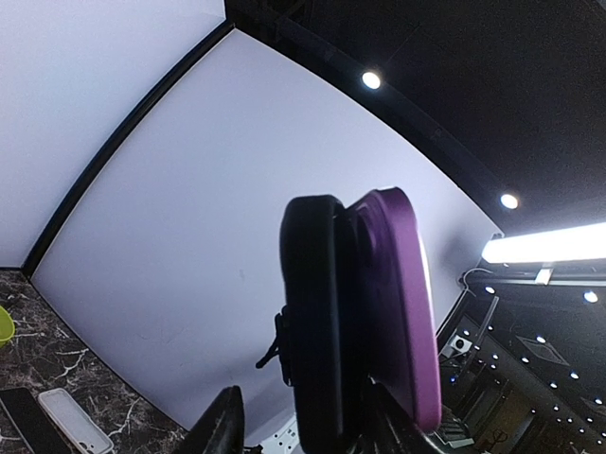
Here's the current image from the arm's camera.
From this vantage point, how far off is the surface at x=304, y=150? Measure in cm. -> Approx. 81.4 cm
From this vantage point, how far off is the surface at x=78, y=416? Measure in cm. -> Approx. 42.4 cm
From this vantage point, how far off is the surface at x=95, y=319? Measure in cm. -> Approx. 73.1 cm
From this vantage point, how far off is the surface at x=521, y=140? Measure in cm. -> Approx. 202.7 cm
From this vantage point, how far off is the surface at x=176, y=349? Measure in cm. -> Approx. 73.5 cm
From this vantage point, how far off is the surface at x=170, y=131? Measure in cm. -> Approx. 80.5 cm
